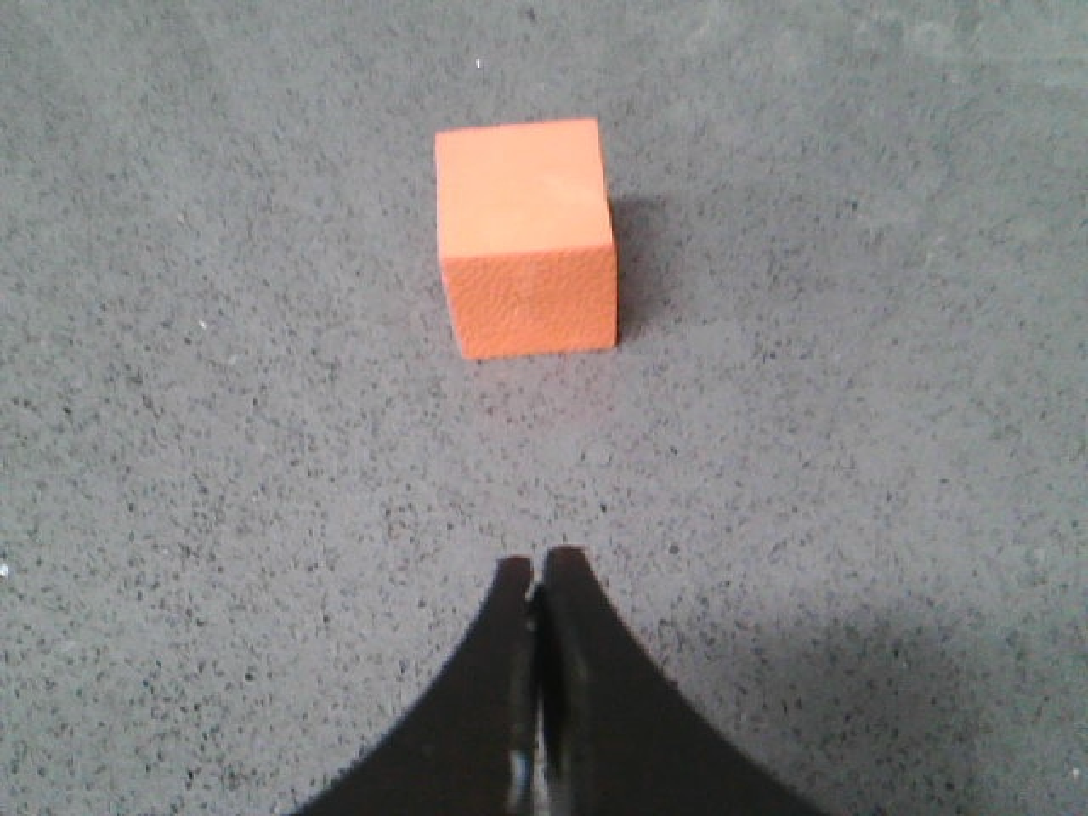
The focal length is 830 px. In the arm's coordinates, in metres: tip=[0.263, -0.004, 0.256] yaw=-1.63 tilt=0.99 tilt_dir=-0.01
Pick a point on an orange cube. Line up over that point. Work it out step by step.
Orange cube: pixel (527, 247)
Going straight down, the gripper lands at: (595, 810)
Offset right in the picture ≈ -0.013 m
Offset up in the picture ≈ 0.154 m
Picture right, in the arm's axes = (cos(yaw), sin(yaw)) = (cos(-1.63), sin(-1.63)) = (-0.059, -0.998)
Picture up, in the arm's axes = (-sin(yaw), cos(yaw)) = (0.998, -0.059)
Move = offset right * picture right + offset up * picture up = -0.013 * (-0.059, -0.998) + 0.154 * (0.998, -0.059) = (0.154, 0.004) m
New position = tip + move = (0.263, -0.004) + (0.154, 0.004) = (0.417, 0.000) m
Distance to move = sqrt(0.154^2 + 0.004^2) = 0.154 m
Lined up already (within 0.02 m)? 0.154 >= 0.02, so no
